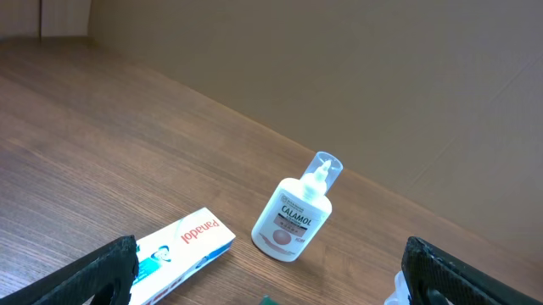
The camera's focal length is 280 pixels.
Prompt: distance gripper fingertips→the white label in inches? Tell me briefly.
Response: Distance is 7.9 inches.

